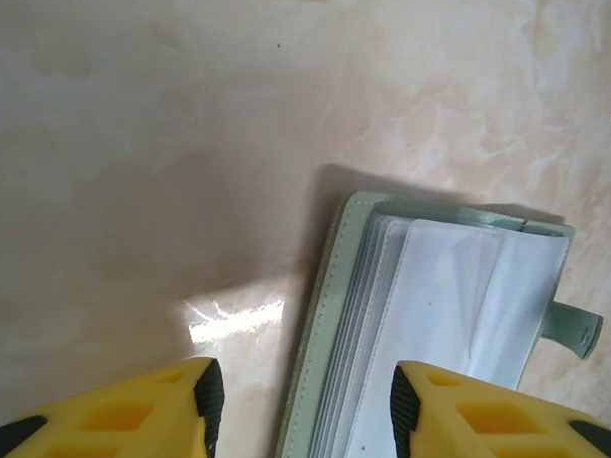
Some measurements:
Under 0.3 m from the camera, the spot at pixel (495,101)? yep
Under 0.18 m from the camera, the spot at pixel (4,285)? yep
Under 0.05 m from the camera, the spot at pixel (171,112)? nope
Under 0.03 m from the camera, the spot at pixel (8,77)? nope
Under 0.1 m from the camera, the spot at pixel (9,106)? yep
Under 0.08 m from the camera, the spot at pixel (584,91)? nope
